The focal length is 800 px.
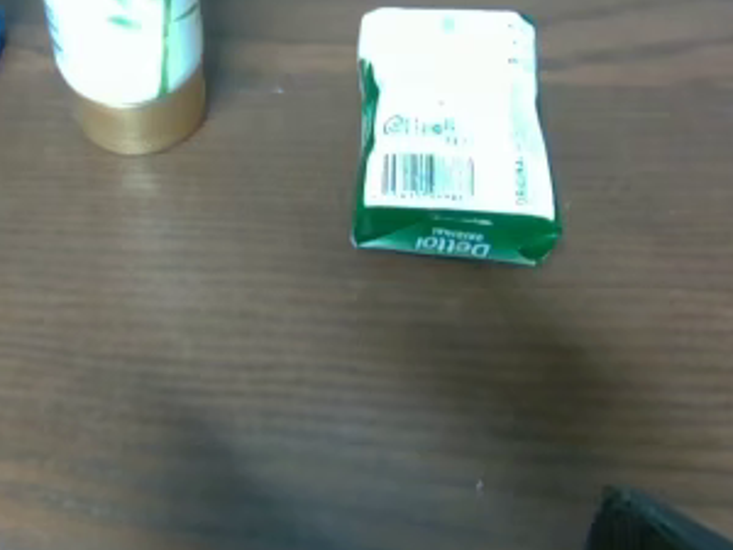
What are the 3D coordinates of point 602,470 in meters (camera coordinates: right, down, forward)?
(0.057, 0.049, 0.219)

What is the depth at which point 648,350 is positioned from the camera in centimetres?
24.1

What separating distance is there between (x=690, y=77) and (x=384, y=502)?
0.636ft

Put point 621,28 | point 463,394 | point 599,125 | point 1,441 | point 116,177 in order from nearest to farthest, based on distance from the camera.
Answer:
point 1,441, point 463,394, point 116,177, point 599,125, point 621,28

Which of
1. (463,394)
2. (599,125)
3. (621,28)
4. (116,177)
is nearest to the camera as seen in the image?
(463,394)

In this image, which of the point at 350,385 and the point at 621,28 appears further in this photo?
the point at 621,28

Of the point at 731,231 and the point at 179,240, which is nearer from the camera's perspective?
the point at 179,240

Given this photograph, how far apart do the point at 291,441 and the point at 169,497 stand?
35 millimetres

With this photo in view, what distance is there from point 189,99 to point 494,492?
0.150 m

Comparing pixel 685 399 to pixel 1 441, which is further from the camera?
pixel 685 399

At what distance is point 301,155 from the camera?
0.269m

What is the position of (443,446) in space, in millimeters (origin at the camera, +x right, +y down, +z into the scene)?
(18, 45, 217)

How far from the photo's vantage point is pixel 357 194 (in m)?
0.237

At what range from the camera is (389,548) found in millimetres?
200

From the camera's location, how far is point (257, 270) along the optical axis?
24.2 cm

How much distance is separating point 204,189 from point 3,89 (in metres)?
0.092

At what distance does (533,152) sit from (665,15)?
0.394 ft

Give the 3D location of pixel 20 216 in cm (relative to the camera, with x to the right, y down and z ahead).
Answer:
(-11.2, -1.9, 24.2)

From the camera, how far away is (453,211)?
231 millimetres

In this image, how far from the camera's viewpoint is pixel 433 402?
224 mm

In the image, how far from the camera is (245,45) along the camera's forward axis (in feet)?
0.977

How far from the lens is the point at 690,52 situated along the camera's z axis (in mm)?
314

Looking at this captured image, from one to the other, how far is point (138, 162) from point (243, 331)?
0.247ft
